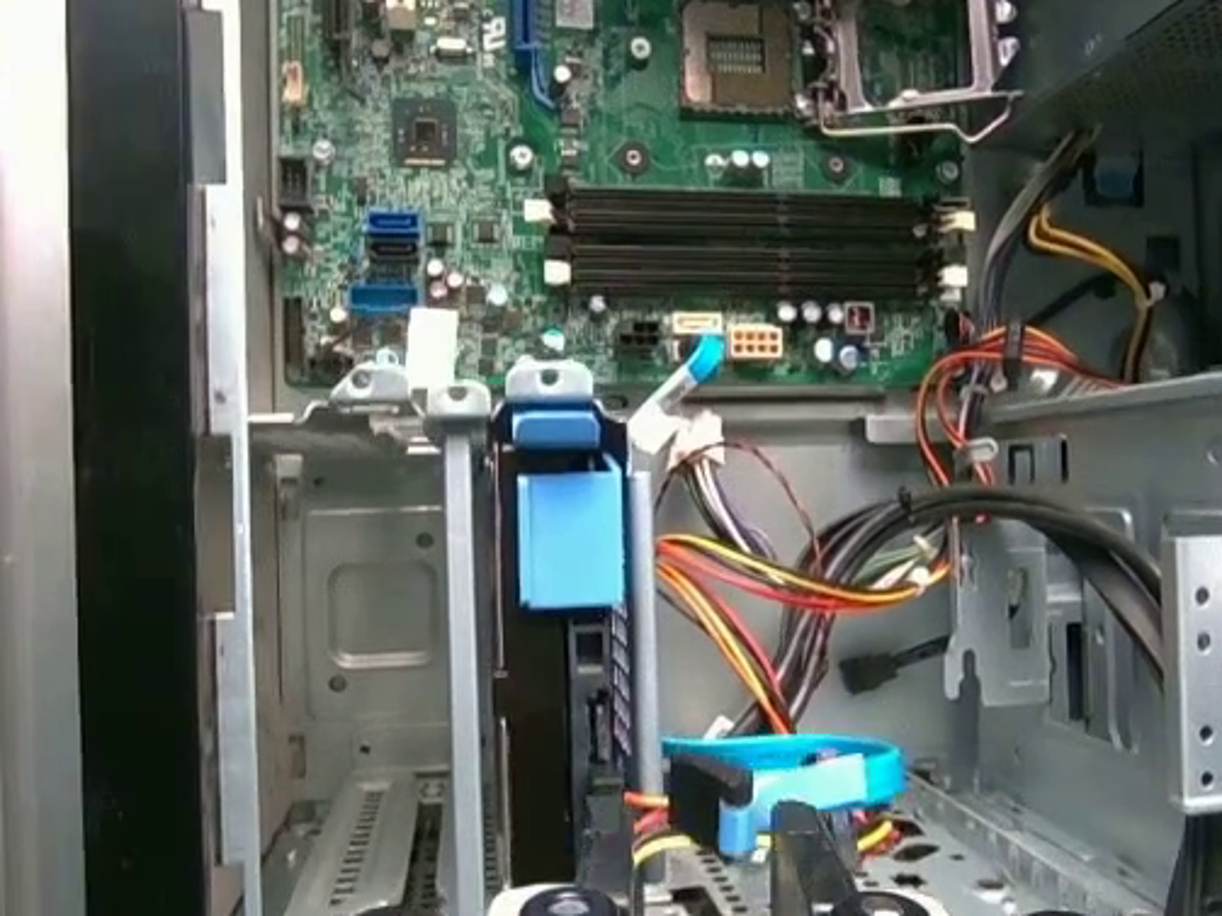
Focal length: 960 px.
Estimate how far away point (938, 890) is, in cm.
26.8
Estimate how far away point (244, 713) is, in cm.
17.0
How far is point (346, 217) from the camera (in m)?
0.32
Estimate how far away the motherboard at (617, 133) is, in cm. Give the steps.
Physical span ≈ 23.4 cm
Endpoints: (278, 133), (948, 133)
Span in the image = 948 − 278 = 670 px
Depth = focal length × physical span ÷ span in the image = 960 × 23.4 ÷ 670 = 33.5 cm
